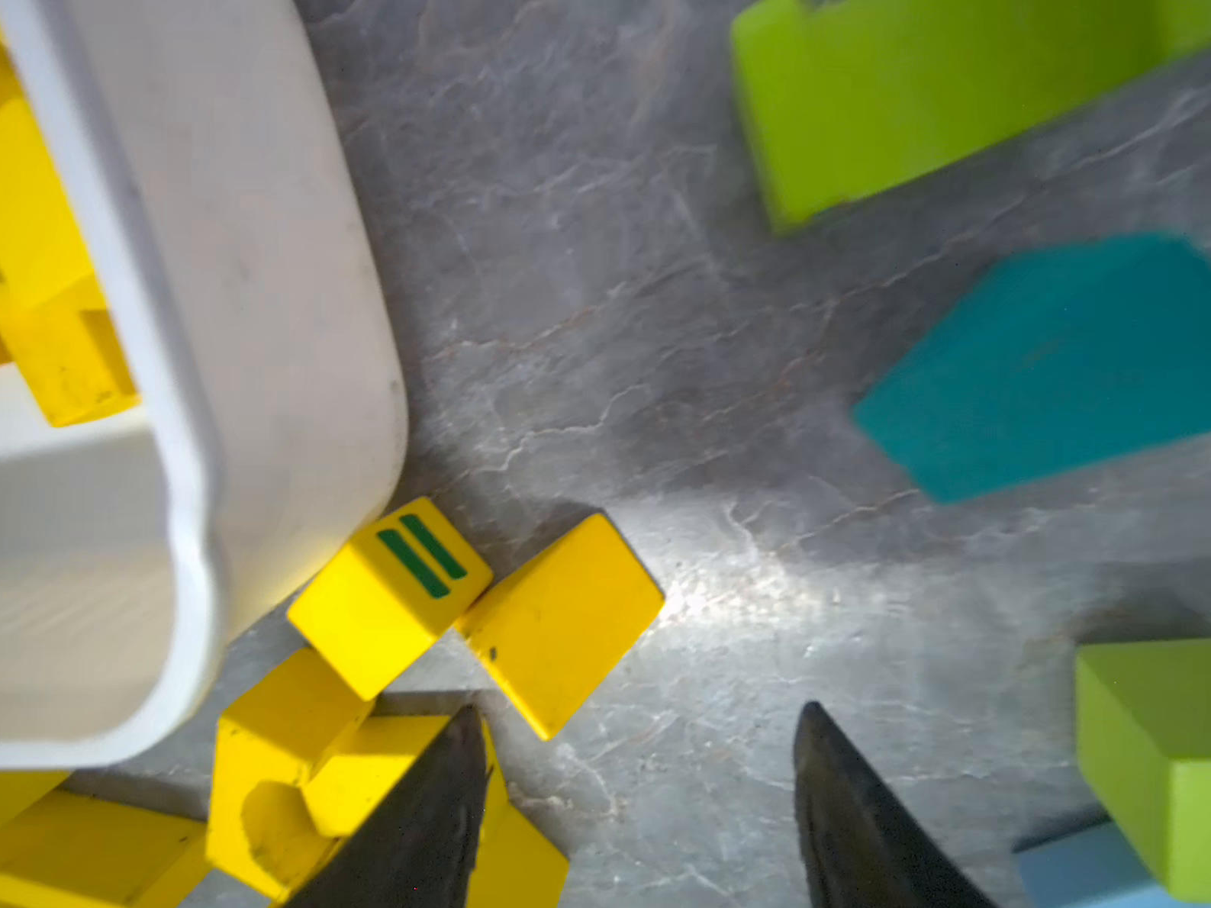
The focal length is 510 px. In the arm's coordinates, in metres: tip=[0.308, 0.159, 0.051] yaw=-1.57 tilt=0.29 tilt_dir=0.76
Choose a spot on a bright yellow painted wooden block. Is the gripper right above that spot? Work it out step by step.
Bright yellow painted wooden block: at (89, 856)
Going straight down, the gripper lands at: (668, 614)
Error right in the picture ~ -0.210 m
Error up in the picture ~ -0.112 m
Picture right, in the arm's axes = (cos(yaw), sin(yaw)) = (cos(-1.57), sin(-1.57)) = (0.001, -1.000)
Picture up, in the arm's axes = (-sin(yaw), cos(yaw)) = (1.000, 0.001)
Move = error right * picture right + error up * picture up = -0.210 * (0.001, -1.000) + (-0.112) * (1.000, 0.001) = (-0.112, 0.210) m
Target = tip + move = (0.308, 0.159) + (-0.112, 0.210) = (0.196, 0.369) m
Distance to move = sqrt((-0.112)**2 + 0.210**2) = 0.238 m
Lined up (within 0.02 m)? 0.238 >= 0.02, so no
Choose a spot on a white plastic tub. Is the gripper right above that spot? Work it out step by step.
White plastic tub: at (99, 548)
Going straight down, the gripper lands at: (668, 614)
Error right in the picture ~ -0.185 m
Error up in the picture ~ 0.001 m
Picture right, in the arm's axes = (cos(yaw), sin(yaw)) = (cos(-1.57), sin(-1.57)) = (0.001, -1.000)
Picture up, in the arm's axes = (-sin(yaw), cos(yaw)) = (1.000, 0.001)
Move = error right * picture right + error up * picture up = -0.185 * (0.001, -1.000) + 0.001 * (1.000, 0.001) = (0.001, 0.185) m
Target = tip + move = (0.308, 0.159) + (0.001, 0.185) = (0.309, 0.344) m
Distance to move = sqrt(0.001**2 + 0.185**2) = 0.185 m
Lined up (within 0.02 m)? 0.185 >= 0.02, so no
